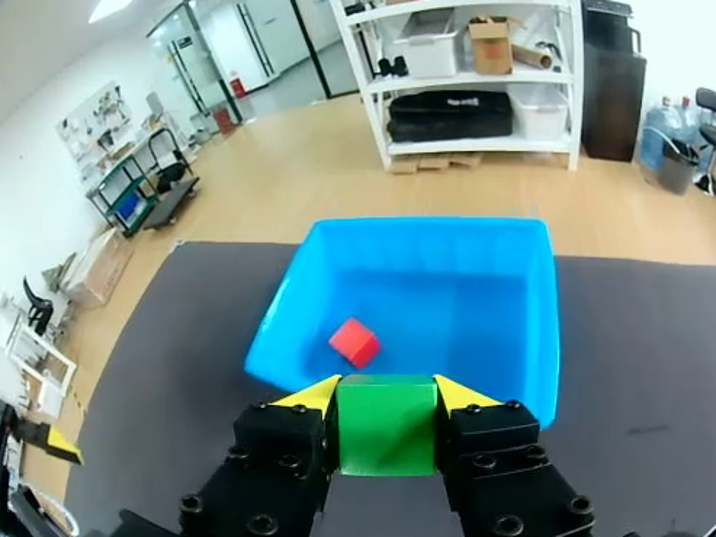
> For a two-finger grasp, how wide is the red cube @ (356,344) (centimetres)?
About 4 centimetres, judging by the image.
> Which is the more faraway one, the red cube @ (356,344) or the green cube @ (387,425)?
My answer is the red cube.
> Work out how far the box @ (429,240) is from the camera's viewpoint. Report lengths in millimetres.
Its depth is about 285 millimetres.
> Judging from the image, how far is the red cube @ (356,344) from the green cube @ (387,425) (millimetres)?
Roughly 169 millimetres.
